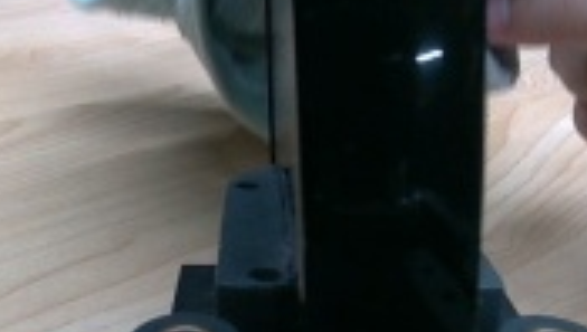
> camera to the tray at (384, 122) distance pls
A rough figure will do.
approximately 0.06 metres
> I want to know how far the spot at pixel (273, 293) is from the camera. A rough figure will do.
approximately 0.08 metres
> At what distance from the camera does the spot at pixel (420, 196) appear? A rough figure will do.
approximately 0.07 metres
